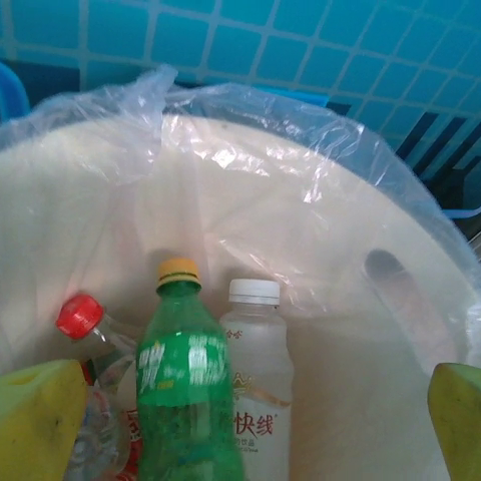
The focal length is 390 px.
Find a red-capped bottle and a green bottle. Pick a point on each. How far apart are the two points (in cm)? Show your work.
Red-capped bottle: at (81, 317), depth: about 27.6 cm
Green bottle: at (185, 392), depth: about 22.2 cm
Gap across the image: about 8.9 cm
Depth gap = 27.6 - 22.2 = 5.4 cm
Distance = sqrt(gap across the image^2 + depth gap^2) = sqrt(8.9^2 + 5.4^2) = 10.4 cm
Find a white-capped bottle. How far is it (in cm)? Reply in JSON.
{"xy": [261, 402], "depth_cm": 27.5}
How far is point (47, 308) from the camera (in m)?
0.258
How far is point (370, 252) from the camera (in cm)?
24.8
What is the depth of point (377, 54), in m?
0.301
